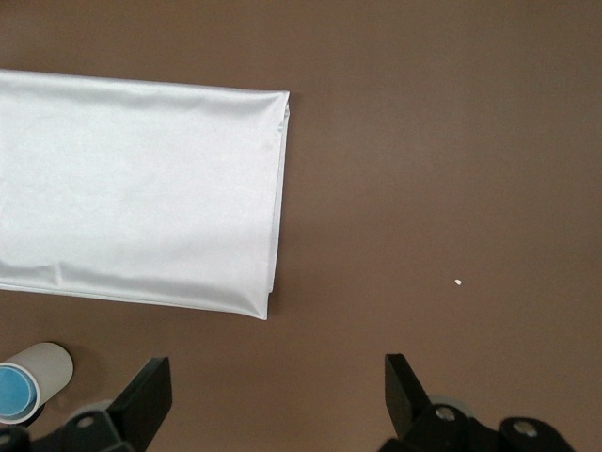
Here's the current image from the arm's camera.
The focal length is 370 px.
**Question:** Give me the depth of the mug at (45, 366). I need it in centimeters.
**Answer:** Looks like 57 cm.

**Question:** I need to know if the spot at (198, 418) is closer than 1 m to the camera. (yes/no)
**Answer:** Yes

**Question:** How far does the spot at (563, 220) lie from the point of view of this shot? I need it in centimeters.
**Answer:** Looks like 55 cm.

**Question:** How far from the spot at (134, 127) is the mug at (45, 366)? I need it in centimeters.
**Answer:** Looks like 40 cm.

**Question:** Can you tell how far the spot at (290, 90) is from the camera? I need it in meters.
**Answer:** Looks like 0.55 m.

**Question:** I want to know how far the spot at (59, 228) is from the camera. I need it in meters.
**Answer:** It's roughly 0.58 m from the lens.

